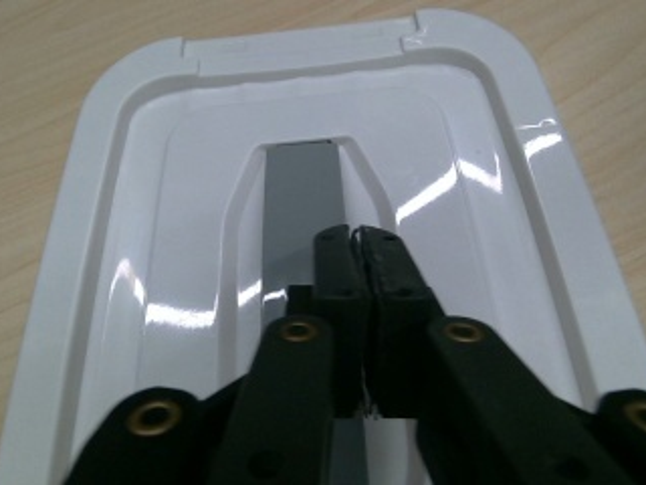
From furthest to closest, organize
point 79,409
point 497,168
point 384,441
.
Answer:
point 497,168, point 79,409, point 384,441

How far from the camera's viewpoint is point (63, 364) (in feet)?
0.411

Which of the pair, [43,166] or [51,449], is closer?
[51,449]

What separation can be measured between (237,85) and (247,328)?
9.5 cm

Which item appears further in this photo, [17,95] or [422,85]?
[17,95]

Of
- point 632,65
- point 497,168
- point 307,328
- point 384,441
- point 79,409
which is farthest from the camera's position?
point 632,65

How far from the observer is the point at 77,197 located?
149 mm

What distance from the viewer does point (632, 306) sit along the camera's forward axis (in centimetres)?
12.2

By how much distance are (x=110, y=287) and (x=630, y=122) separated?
0.189m

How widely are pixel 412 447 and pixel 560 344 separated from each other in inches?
2.02

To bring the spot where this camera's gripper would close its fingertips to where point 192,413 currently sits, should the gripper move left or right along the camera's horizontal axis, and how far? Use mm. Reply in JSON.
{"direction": "left", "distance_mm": 26}

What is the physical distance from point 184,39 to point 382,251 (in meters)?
0.153

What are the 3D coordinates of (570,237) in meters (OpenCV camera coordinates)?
(0.074, -0.002, 0.132)

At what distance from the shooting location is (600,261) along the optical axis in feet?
0.419

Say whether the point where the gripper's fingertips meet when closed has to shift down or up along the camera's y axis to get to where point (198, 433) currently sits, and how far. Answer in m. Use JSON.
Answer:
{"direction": "down", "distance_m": 0.019}

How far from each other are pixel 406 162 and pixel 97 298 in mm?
110

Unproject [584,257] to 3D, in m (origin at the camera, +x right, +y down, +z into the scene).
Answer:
(0.076, 0.004, 0.129)

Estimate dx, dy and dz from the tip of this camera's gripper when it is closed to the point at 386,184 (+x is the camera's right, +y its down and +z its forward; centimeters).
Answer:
(1.3, -2.6, 3.4)

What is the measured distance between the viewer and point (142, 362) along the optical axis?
128 mm

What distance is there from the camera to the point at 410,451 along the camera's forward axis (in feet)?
0.338

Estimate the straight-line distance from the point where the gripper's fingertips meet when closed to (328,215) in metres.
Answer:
0.028

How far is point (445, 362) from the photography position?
6.6 cm

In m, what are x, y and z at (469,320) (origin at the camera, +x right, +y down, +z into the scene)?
(0.025, 0.013, 0.075)

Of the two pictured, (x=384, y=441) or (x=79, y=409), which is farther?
(x=79, y=409)

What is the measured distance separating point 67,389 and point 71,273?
0.116ft

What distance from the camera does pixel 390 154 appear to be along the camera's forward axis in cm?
15.1

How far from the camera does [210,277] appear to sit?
0.137 metres
